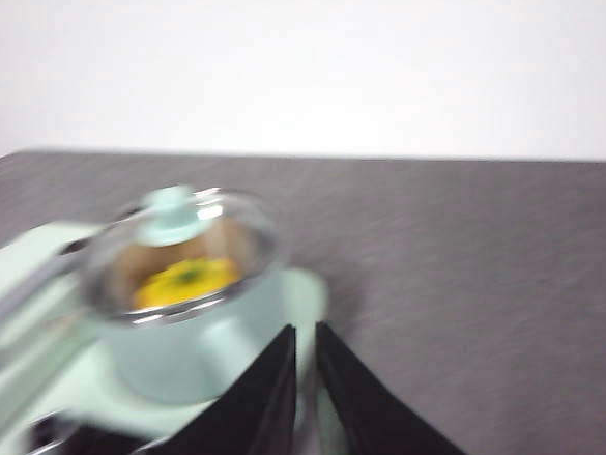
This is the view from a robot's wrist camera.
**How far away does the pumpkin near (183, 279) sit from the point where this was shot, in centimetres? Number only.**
38

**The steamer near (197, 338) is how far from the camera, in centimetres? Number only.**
31

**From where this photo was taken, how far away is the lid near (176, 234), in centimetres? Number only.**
33

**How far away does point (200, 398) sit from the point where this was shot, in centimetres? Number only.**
34

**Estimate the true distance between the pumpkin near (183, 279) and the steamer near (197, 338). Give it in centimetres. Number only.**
9

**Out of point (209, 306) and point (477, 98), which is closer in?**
point (209, 306)

